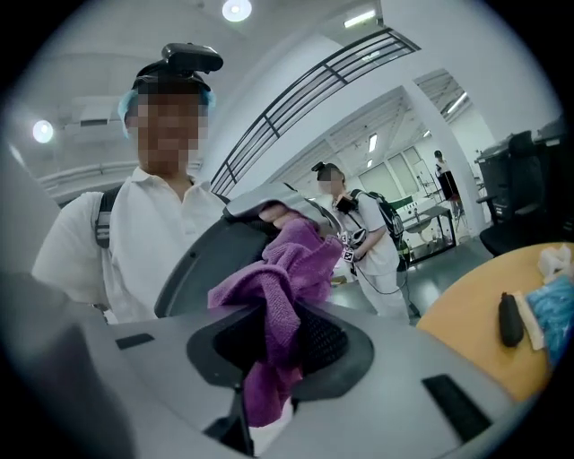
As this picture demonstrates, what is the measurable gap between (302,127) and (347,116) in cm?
74.0

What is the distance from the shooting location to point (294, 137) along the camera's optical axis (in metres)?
2.07

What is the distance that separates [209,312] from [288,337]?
2.28 inches

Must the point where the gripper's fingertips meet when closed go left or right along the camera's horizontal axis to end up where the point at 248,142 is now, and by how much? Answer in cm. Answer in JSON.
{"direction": "left", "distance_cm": 75.9}

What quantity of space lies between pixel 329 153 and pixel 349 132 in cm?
66.5

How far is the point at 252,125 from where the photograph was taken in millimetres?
2406

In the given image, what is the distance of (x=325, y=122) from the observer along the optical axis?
1.74 metres

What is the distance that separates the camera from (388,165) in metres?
4.71

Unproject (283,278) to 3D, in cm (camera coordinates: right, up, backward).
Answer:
(0.0, -3.5, -9.7)

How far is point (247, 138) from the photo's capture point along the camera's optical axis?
104.04 inches

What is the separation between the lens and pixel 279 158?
2.35 m

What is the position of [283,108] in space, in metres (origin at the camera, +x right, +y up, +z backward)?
(0.012, 2.359, -2.067)

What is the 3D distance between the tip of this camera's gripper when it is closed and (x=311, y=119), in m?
2.58

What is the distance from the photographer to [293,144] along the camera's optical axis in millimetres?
2124

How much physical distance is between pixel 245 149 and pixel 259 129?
0.56 metres

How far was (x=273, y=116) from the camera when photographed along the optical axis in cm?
220.0

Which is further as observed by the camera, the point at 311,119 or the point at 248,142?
the point at 248,142

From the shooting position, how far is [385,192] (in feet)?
16.72

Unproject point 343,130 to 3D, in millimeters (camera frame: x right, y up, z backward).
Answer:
(1184, 1965, -2156)

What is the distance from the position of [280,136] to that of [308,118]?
0.65 meters

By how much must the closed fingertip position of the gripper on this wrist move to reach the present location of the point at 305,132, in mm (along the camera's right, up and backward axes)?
(375, 1700, -1842)

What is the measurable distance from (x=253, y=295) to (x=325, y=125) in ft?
8.14

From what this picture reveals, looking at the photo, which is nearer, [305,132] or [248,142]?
[305,132]
